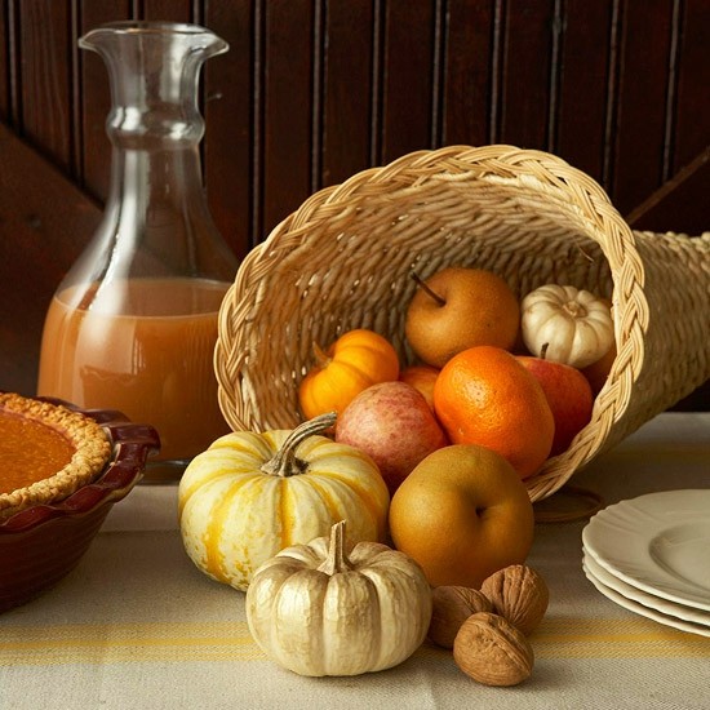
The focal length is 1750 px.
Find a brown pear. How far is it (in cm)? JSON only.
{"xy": [461, 314], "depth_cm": 102.2}
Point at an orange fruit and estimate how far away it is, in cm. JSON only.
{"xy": [495, 407], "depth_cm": 91.7}
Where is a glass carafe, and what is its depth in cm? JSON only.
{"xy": [146, 254], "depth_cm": 104.0}
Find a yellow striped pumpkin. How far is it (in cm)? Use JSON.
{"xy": [274, 498], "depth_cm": 85.2}
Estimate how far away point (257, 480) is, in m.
0.860
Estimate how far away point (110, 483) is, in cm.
83.0
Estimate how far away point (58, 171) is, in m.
1.255
